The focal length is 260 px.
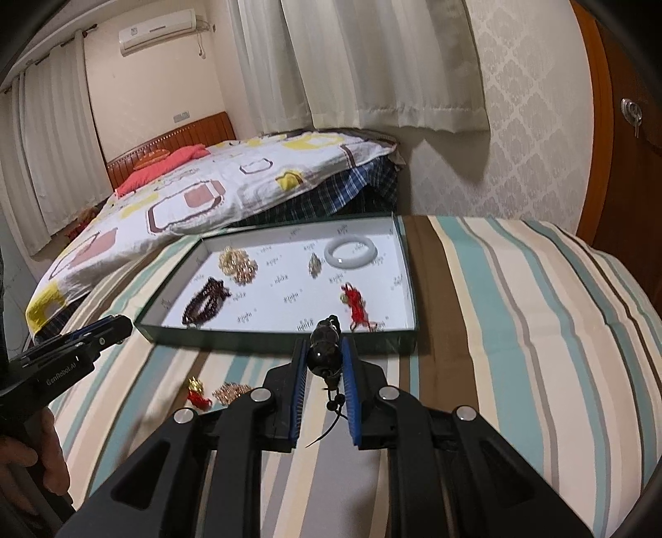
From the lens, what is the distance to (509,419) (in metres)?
0.137

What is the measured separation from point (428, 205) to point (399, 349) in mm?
864

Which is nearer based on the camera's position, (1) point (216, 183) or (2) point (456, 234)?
(2) point (456, 234)

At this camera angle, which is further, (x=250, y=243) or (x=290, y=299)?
(x=250, y=243)

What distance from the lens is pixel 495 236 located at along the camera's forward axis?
0.337 meters

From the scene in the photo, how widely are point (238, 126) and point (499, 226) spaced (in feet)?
8.405

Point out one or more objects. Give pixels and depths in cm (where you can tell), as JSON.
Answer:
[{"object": "striped cover", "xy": [517, 311], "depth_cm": 21.3}, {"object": "dark bead bracelet", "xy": [325, 346]}]

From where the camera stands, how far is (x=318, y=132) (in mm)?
1096

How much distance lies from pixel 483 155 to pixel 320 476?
0.862 meters

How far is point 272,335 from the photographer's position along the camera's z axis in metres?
0.215

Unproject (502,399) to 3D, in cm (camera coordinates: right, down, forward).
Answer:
(14.6, 9.5, 15.2)

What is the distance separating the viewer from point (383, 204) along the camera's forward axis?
1020 mm

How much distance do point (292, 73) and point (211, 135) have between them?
160.6 cm

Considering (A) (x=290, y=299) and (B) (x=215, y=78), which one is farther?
(B) (x=215, y=78)

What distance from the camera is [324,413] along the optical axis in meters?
0.183

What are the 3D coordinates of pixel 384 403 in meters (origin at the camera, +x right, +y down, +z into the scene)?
(0.019, 0.036, 0.070)

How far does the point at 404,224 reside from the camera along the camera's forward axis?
407 mm

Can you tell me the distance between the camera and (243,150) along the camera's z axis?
1.199 m
